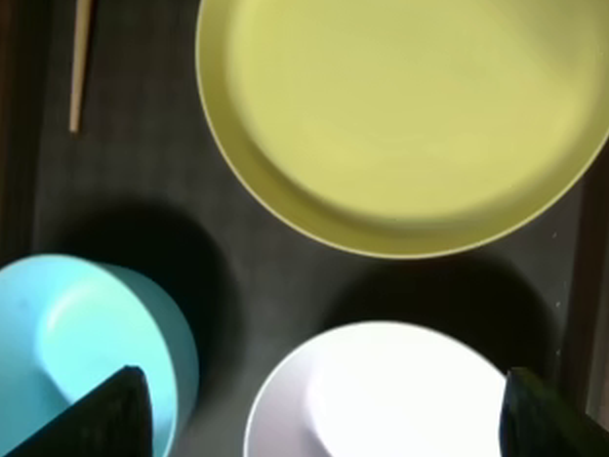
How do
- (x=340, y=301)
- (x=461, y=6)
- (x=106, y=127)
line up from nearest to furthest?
1. (x=461, y=6)
2. (x=340, y=301)
3. (x=106, y=127)

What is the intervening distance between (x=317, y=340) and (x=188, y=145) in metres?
0.12

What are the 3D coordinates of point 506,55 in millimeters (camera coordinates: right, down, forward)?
(86, -74, 265)

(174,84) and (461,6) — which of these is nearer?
(461,6)

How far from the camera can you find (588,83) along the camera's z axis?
252 mm

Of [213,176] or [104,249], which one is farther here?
[104,249]

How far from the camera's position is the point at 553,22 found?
0.842 ft

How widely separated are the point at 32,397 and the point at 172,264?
103 mm

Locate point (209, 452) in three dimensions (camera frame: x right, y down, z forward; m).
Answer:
(-0.047, 0.110, 0.320)

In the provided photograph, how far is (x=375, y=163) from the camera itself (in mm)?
285

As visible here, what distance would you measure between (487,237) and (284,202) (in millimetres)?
90

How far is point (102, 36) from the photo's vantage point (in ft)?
1.06

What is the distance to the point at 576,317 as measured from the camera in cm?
26.7

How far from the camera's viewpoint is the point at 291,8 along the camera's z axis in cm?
29.0

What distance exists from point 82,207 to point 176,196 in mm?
54

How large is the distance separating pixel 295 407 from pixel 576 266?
0.443ft

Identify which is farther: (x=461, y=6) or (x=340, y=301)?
(x=340, y=301)

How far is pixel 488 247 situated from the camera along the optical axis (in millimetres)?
275

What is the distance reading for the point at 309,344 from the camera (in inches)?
10.12

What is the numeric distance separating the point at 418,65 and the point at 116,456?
227 millimetres

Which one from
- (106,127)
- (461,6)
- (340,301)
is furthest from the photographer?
(106,127)

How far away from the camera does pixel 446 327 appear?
11.12 inches

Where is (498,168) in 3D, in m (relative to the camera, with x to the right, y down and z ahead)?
(0.083, -0.026, 0.269)
